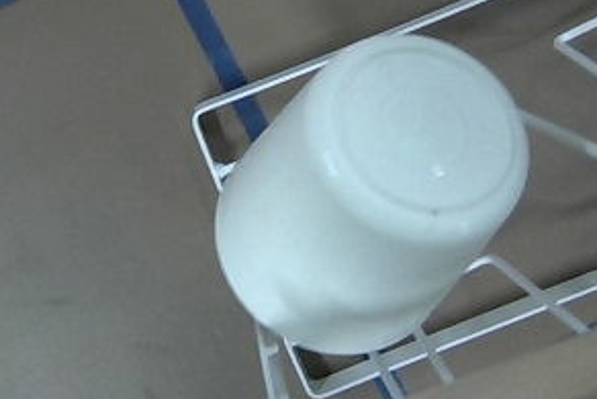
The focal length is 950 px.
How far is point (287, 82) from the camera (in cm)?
38.3
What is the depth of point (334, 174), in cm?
22.3
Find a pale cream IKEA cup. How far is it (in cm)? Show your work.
Position in the image: (385, 174)
Edges: (279, 115), (463, 271)
Size in the image = sqrt((463 - 279)^2 + (271 - 115)^2) = 241 px
True size ≈ 6.0 cm
Distance = focal length * true size / size in the image = 950 * 6.0 / 241 = 23.7 cm
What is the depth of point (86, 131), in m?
0.388
